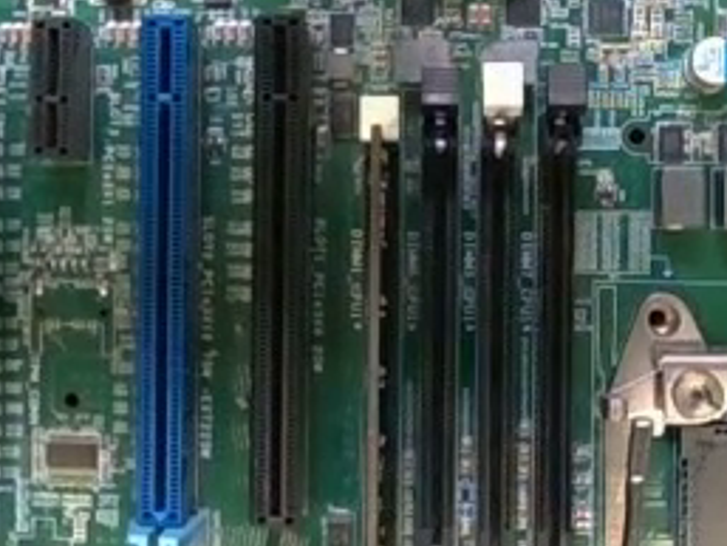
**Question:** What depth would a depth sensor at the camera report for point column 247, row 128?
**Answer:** The camera depth at point column 247, row 128 is 8.0 inches.

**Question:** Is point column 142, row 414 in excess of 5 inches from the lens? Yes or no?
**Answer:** yes

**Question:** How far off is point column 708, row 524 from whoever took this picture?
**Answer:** The distance from the camera to point column 708, row 524 is 7.9 inches.

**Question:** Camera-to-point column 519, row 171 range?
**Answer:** Measured from the camera, point column 519, row 171 is 7.8 inches away.

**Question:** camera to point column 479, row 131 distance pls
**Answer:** Point column 479, row 131 is at a depth of 7.9 inches.

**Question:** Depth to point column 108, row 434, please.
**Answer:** The camera depth at point column 108, row 434 is 8.2 inches.

